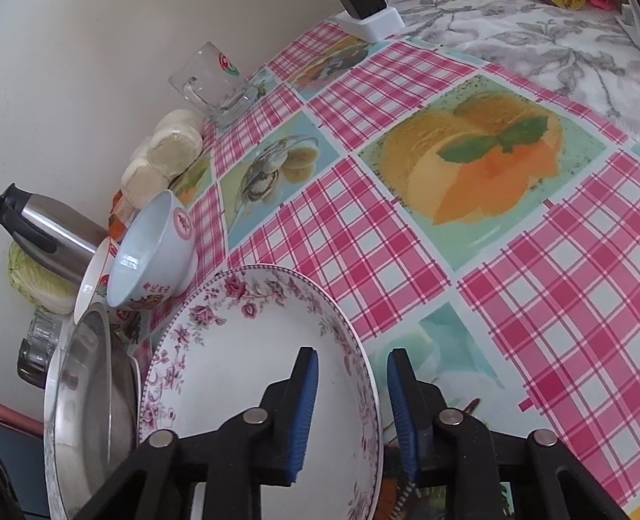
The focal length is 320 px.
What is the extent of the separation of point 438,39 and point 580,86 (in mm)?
154

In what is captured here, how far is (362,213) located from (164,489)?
0.539 feet

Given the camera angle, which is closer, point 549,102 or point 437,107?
point 549,102

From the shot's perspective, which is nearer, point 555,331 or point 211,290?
point 555,331

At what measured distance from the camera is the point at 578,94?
12.6cm

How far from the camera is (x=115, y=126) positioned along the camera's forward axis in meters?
0.504

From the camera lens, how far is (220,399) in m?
0.173

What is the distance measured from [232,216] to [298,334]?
152 millimetres

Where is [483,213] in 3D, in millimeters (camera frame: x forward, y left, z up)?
(136, -78, 23)

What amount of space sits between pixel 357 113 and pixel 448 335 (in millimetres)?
192

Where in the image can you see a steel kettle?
[45, 230]

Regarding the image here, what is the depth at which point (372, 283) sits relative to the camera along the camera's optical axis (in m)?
0.156

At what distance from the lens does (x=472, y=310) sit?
4.72 inches

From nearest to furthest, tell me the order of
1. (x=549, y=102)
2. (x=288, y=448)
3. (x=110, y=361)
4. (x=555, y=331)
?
(x=288, y=448), (x=555, y=331), (x=549, y=102), (x=110, y=361)

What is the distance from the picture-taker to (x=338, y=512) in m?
0.101

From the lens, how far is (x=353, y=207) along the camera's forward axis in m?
0.188

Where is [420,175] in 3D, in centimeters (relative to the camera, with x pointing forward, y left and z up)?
(17.0, -5.7, 4.9)

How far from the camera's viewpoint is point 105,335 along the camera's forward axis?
0.210 metres
